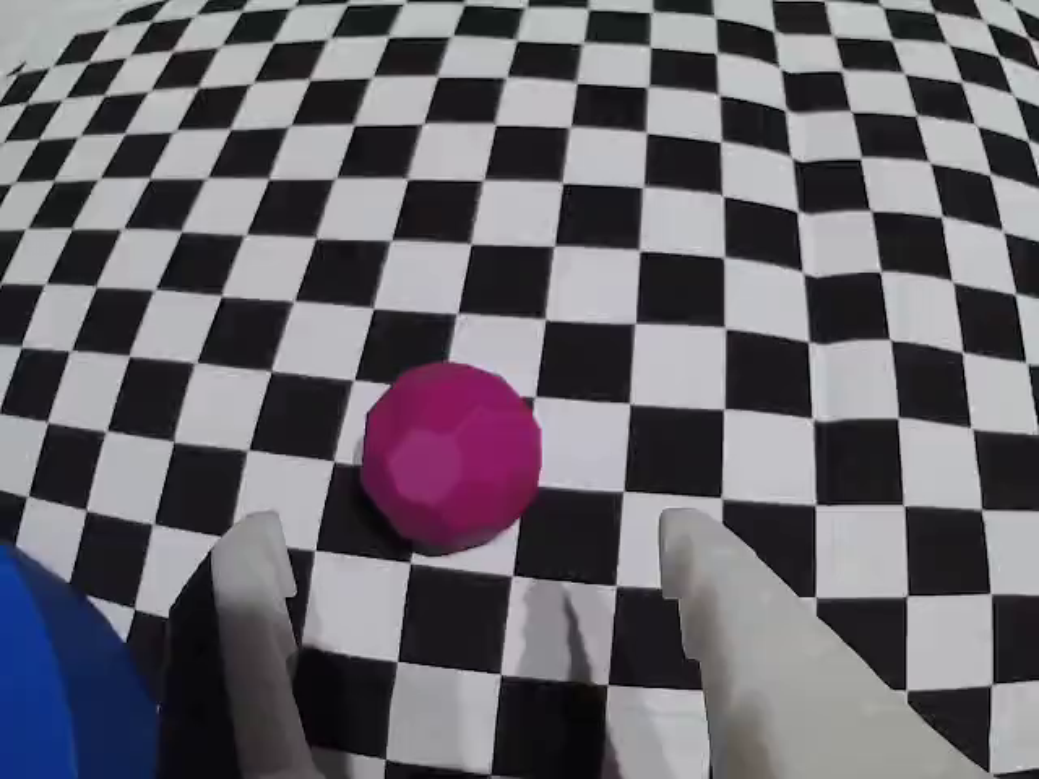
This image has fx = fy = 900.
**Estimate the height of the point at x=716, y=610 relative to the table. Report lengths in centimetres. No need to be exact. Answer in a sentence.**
It's 7 centimetres up.

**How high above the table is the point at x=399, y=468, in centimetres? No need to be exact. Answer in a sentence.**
It's 3 centimetres up.

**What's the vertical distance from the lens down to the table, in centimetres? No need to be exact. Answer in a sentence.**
It's 17 centimetres up.

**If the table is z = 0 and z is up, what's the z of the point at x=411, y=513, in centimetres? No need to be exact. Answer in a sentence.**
Its height is 2 centimetres.

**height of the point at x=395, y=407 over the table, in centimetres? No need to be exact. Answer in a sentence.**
It's 3 centimetres up.

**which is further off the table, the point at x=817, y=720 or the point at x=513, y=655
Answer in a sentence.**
The point at x=817, y=720 is higher.

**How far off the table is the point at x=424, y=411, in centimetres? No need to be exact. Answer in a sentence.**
Its height is 3 centimetres.

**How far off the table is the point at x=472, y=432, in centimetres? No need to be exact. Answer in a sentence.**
It's 3 centimetres up.

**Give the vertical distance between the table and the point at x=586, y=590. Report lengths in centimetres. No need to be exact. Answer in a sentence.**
Its height is 0 centimetres.

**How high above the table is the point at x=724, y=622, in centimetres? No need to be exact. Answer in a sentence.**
Its height is 7 centimetres.

